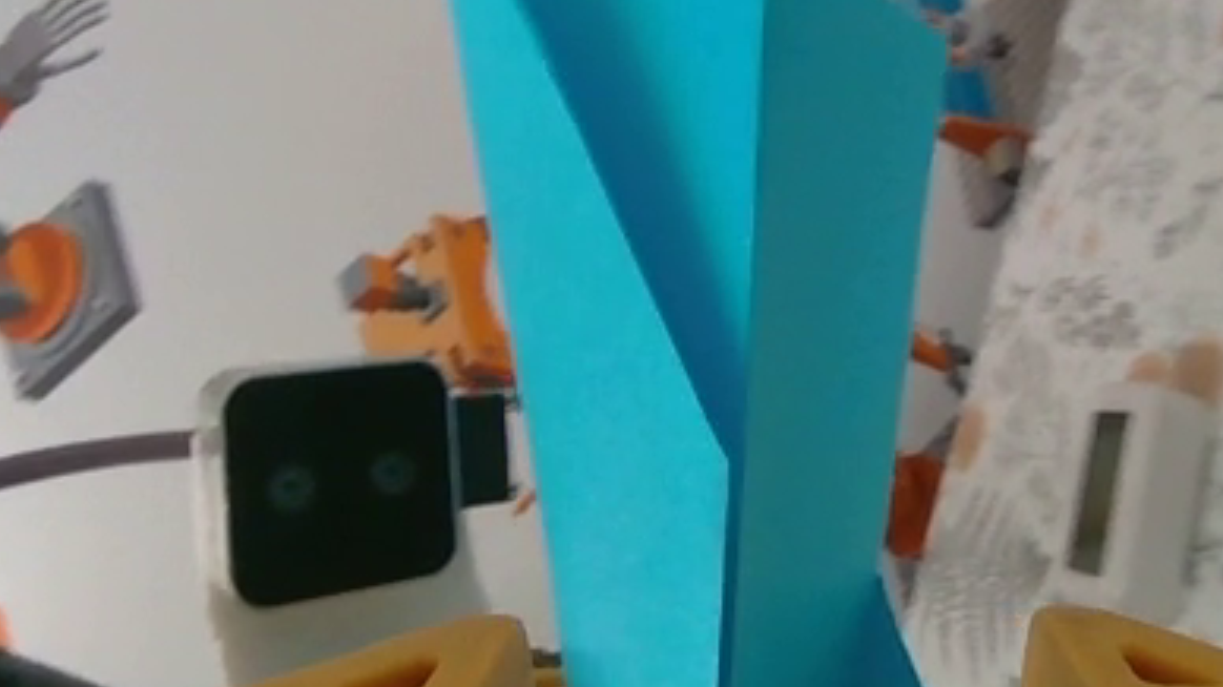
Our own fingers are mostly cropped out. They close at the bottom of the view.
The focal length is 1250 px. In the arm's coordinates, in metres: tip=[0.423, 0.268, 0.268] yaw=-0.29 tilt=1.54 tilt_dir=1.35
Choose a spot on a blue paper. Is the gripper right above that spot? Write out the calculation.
Blue paper: pixel (701, 111)
Spot straight below the gripper: right of the picture
Offset right in the picture ≈ 0.012 m (measured parallel to the ground, though from here the point appears left of the landing spot)
Offset up in the picture ≈ 0.063 m
Picture right, in the arm's axes = (cos(yaw), sin(yaw)) = (cos(-0.29), sin(-0.29)) = (0.958, -0.286)
Picture up, in the arm's axes = (-sin(yaw), cos(yaw)) = (0.286, 0.958)
Move = offset right × picture right + offset up × picture up = 0.012 × (0.958, -0.286) + 0.063 × (0.286, 0.958) = (0.030, 0.057) m
Target = tip + move = (0.423, 0.268) + (0.030, 0.057) = (0.453, 0.325) m
Distance to move = √(0.030² + 0.057²) = 0.064 m
Lined up (within 0.02 m)? 0.064 ≥ 0.02, so no
